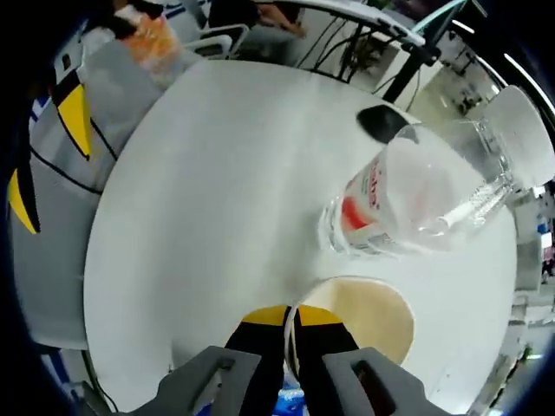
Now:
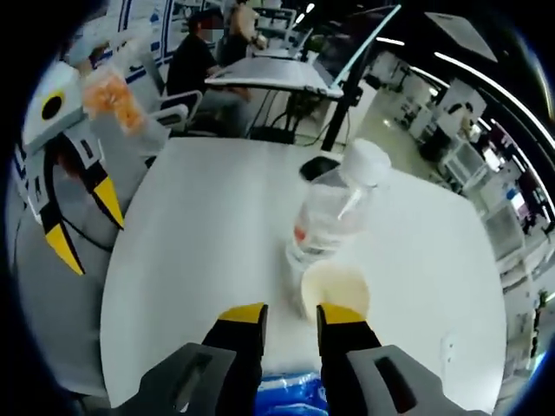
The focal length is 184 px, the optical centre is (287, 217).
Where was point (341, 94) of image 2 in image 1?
[421, 42]
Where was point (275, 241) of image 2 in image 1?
[308, 205]
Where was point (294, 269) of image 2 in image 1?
[323, 254]
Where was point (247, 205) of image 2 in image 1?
[279, 147]
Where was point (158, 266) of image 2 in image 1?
[148, 216]
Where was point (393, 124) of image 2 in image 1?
[450, 105]
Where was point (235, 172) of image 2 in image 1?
[271, 103]
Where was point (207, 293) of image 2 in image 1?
[201, 262]
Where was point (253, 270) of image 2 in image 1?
[268, 242]
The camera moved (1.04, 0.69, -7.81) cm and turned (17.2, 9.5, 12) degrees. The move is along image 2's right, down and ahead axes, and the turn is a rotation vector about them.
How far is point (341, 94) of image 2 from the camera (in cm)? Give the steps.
Same point in image 1: (421, 42)
Lens distortion: too large to triangulate
Estimated depth ≈ 28.0 cm
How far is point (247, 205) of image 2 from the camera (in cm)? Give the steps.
Same point in image 1: (279, 147)
Lens distortion: small
Without the rotation = (279, 147) rotated by (-17.2, -9.5, -12) degrees = (241, 210)
Disparity in x = 241 - 247 = -6 px, too small to triangulate
Estimated depth ≈ 27.8 cm
